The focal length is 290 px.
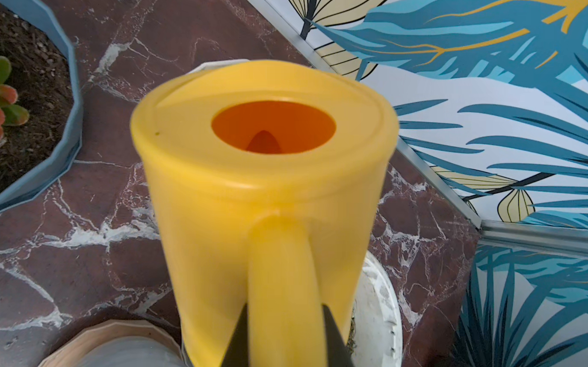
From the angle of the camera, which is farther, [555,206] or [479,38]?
[555,206]

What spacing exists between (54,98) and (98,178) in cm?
10.3

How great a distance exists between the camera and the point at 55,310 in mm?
258

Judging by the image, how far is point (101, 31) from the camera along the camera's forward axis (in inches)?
10.55

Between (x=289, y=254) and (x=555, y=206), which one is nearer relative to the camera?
(x=289, y=254)

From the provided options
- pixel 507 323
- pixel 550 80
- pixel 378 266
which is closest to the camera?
pixel 378 266

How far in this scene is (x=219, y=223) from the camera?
77 mm

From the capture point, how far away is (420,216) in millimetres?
495

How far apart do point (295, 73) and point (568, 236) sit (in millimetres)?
618

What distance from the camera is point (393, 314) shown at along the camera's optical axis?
0.262 m

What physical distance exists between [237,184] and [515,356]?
63.9cm

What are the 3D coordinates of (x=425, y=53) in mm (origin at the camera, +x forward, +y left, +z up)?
(342, -160, 149)

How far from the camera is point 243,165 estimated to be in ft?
0.241

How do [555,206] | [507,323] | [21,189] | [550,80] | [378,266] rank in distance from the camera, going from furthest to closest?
1. [507,323]
2. [555,206]
3. [550,80]
4. [378,266]
5. [21,189]

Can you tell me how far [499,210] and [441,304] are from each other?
0.206m

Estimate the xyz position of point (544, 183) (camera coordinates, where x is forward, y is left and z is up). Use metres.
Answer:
(0.443, -0.374, 0.003)

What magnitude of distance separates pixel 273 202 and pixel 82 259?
0.907ft

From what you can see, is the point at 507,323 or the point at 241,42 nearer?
the point at 241,42

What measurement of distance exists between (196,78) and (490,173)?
1.699 feet

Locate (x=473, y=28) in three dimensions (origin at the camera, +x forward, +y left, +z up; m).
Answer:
(0.292, -0.187, 0.152)

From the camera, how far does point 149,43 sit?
0.950 ft

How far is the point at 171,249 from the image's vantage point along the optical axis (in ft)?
0.318

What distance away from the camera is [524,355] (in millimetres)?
503
